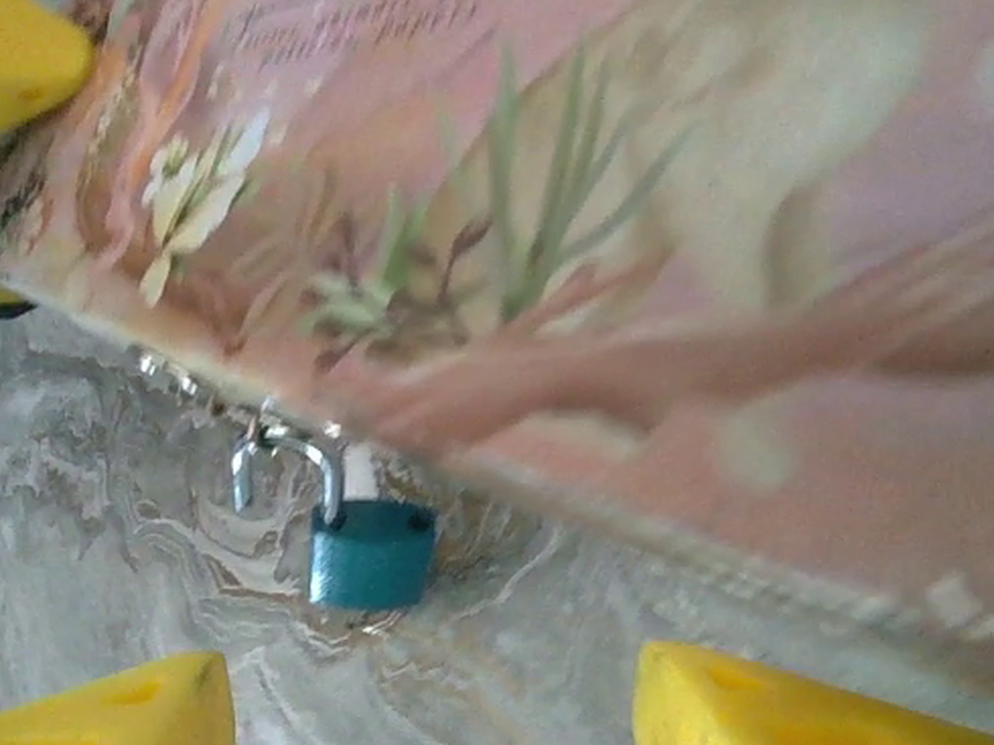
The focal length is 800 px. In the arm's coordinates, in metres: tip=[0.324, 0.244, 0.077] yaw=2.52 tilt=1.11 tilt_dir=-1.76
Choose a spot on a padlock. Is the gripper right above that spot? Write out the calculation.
Padlock: at (372, 557)
Where the gripper would land: (664, 723)
Offset right in the picture ≈ -0.043 m
Offset up in the picture ≈ 0.032 m
Picture right, in the arm's axes = (cos(yaw), sin(yaw)) = (cos(2.52), sin(2.52)) = (-0.813, 0.582)
Picture up, in the arm's axes = (-sin(yaw), cos(yaw)) = (-0.582, -0.813)
Move = offset right × picture right + offset up × picture up = -0.043 × (-0.813, 0.582) + 0.032 × (-0.582, -0.813) = (0.016, -0.051) m
Goal = tip + move = (0.324, 0.244) + (0.016, -0.051) = (0.340, 0.193) m
Length of the move = √(0.016² + (-0.051)²) = 0.053 m
Lined up (within 0.02 m)? 0.053 ≥ 0.02, so no
